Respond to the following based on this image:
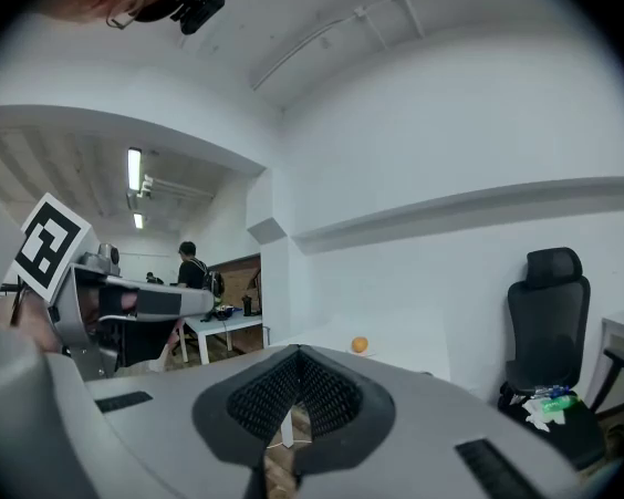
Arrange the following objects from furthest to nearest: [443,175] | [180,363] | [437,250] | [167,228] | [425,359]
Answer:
[167,228], [180,363], [437,250], [443,175], [425,359]

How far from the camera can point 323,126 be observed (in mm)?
1298

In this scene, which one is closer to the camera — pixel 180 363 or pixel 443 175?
pixel 443 175

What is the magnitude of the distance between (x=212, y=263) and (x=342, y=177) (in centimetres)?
250.1

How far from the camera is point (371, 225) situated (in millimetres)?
1140

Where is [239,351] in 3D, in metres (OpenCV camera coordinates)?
(-1.046, 1.468, 2.048)

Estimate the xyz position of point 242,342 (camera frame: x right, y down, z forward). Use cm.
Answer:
(-95.3, 127.8, 200.0)

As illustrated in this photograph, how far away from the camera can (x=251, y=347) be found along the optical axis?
6.074 ft

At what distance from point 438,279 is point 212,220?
327.6 centimetres

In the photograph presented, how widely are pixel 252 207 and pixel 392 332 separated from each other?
152.3 centimetres

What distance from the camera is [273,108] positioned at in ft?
5.302

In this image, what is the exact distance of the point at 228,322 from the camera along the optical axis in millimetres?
1368

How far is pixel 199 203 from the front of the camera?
11.382ft

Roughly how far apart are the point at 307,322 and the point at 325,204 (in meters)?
0.997

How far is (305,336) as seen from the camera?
91.9 centimetres

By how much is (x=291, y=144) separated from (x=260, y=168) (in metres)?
0.411

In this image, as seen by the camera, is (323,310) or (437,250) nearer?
(437,250)

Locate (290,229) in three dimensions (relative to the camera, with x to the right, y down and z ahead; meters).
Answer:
(-0.182, -0.170, 1.405)

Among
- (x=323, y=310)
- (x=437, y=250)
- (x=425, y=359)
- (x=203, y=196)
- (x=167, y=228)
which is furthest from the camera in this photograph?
(x=167, y=228)

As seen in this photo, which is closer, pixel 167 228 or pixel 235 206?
pixel 235 206

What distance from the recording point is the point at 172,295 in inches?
4.14

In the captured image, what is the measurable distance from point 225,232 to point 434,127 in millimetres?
2635

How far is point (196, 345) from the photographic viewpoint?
2148 mm
